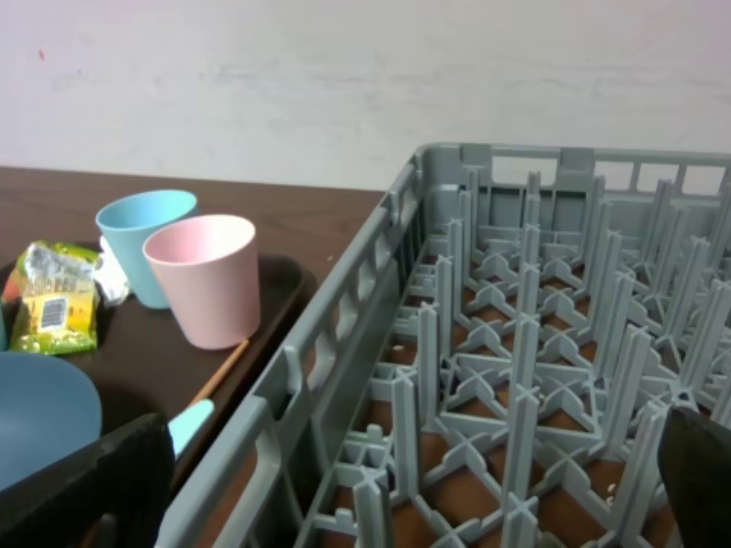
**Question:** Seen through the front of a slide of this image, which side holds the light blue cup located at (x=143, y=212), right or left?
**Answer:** left

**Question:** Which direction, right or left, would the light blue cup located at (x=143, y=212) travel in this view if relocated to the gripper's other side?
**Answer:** right

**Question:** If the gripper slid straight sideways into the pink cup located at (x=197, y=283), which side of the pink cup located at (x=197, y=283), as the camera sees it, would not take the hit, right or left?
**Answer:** left

